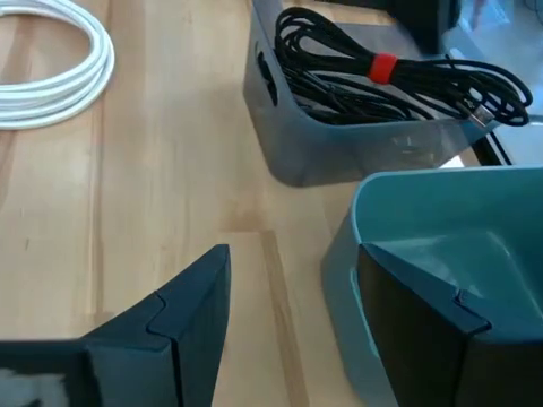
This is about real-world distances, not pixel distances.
As the crow flies, pixel [128, 154] to pixel [161, 36] is 14 cm.
Pixel [430, 36] lies at roughly 24 cm from the camera.
For pixel [152, 133] versus pixel [356, 370], closer to the camera is pixel [356, 370].
When pixel [161, 36] and pixel [9, 122] are compared by camera distance, the farther is pixel [161, 36].
The straight-line distance between pixel [203, 163] and pixel [152, 133] is 5 cm.
Pixel [203, 163] appears at a camera distance of 28 cm.
